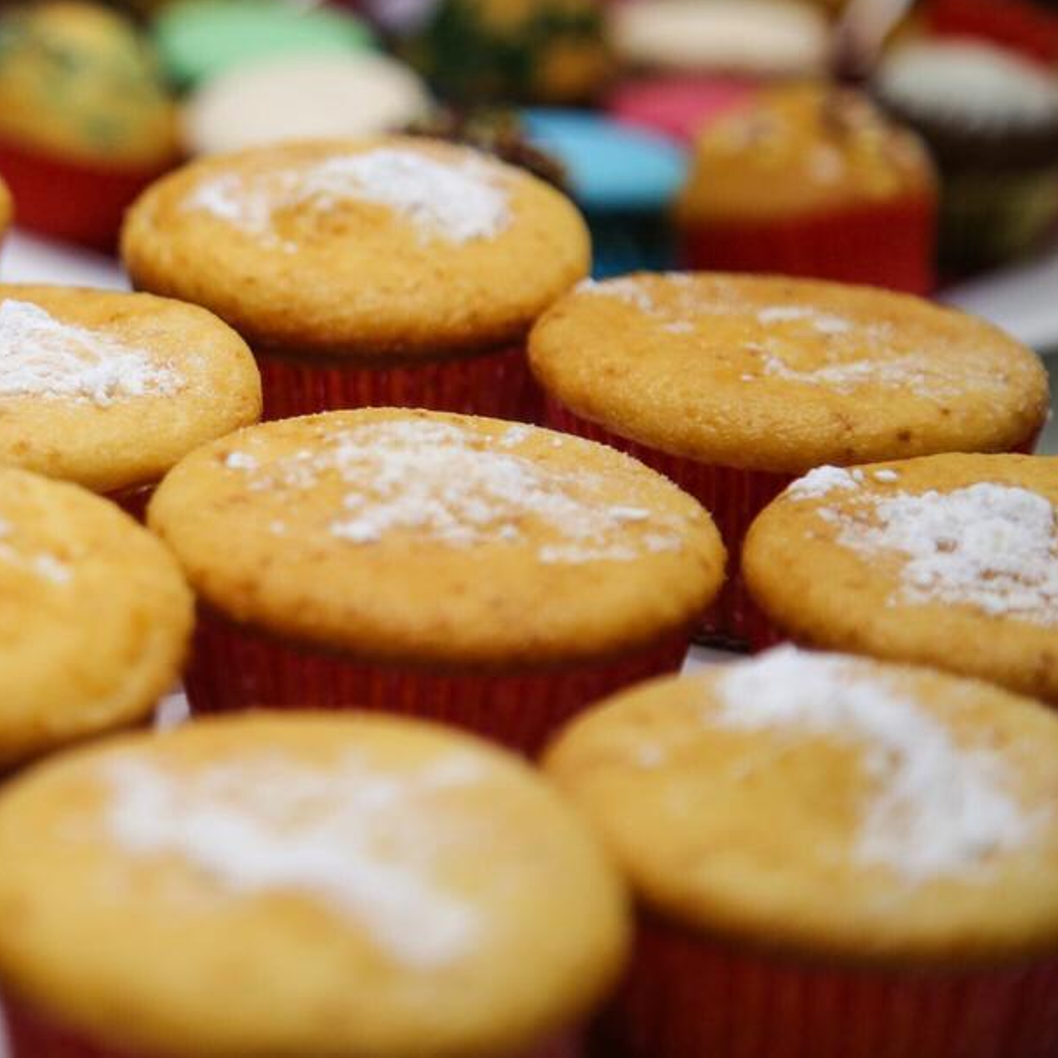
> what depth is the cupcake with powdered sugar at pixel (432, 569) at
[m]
About 0.360 m
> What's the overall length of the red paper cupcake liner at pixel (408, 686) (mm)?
About 62 mm
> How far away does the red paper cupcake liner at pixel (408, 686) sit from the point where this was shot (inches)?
About 14.1 in
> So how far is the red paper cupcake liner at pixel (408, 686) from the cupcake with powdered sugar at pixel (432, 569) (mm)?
About 15 mm
